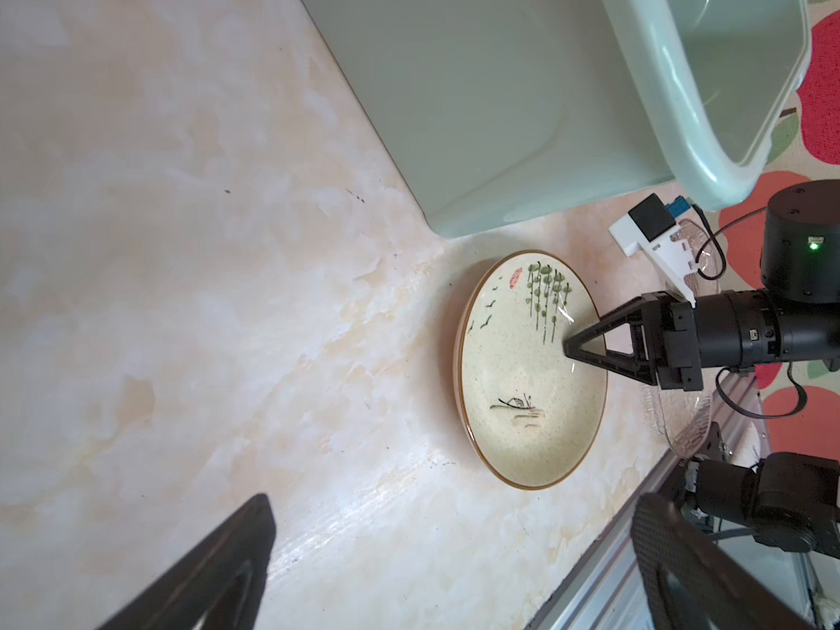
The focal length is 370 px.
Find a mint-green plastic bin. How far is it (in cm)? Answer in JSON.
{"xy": [549, 91], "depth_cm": 15.8}
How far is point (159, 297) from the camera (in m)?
0.19
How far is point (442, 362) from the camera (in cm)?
28.5
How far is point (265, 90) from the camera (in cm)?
22.7
